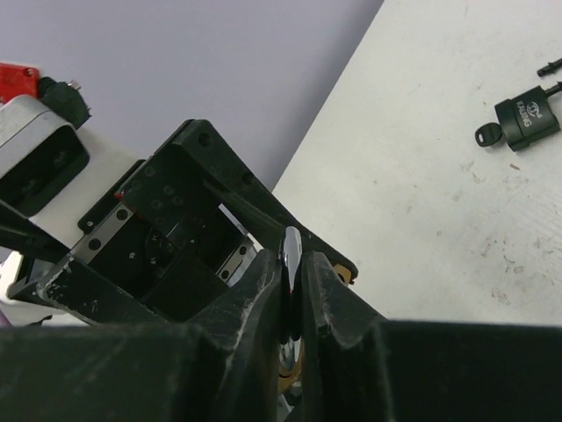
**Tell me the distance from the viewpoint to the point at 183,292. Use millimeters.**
The depth is 211 mm.

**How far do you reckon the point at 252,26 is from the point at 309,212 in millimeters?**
They're about 330 mm apart.

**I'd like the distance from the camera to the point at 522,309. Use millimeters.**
The depth is 356 mm.

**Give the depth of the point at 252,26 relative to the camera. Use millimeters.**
Roughly 647 mm.

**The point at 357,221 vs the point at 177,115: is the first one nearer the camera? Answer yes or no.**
Yes

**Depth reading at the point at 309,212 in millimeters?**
661 mm or so.

